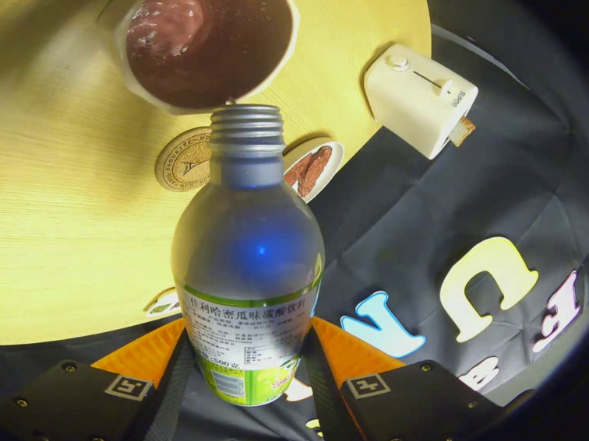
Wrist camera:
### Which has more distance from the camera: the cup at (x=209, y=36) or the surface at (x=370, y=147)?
the surface at (x=370, y=147)

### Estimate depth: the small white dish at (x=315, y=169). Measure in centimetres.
48.5 cm

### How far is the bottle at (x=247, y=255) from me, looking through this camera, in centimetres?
7.7 cm

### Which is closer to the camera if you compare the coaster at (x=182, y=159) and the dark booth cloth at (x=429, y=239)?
the coaster

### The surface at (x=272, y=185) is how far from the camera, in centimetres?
8.8 cm

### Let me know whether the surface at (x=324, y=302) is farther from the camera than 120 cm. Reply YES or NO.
NO

